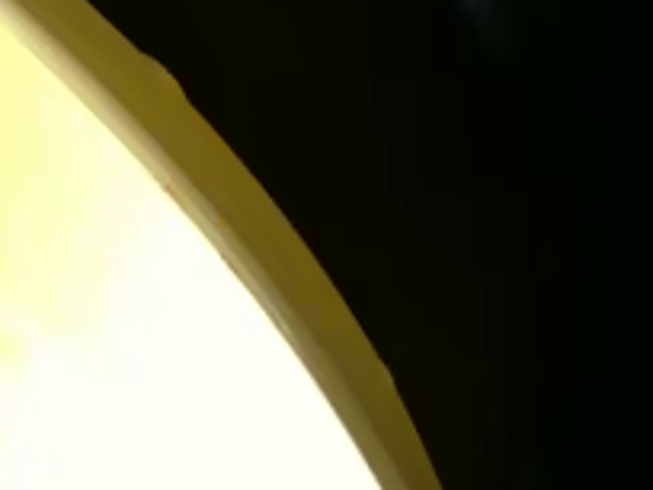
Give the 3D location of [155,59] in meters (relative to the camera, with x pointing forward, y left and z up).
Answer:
(0.080, 0.012, 0.013)

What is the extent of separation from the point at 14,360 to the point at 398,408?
0.117 ft

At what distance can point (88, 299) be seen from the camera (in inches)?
3.58

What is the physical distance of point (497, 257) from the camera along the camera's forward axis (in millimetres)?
79

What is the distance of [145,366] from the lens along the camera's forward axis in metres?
0.092

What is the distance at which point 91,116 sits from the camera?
83 mm

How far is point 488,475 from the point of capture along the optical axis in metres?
0.085

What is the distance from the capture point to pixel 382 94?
7.7 cm

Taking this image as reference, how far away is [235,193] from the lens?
0.082 m

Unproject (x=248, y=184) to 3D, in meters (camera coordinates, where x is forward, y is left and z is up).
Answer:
(0.082, 0.006, 0.005)

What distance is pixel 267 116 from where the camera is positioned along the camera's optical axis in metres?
0.080

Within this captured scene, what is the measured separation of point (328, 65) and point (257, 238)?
0.049ft

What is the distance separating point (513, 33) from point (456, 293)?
2.0cm

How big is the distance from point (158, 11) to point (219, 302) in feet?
0.075

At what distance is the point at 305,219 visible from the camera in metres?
0.082

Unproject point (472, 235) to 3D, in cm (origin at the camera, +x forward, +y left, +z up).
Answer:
(7.9, -1.1, 0.1)
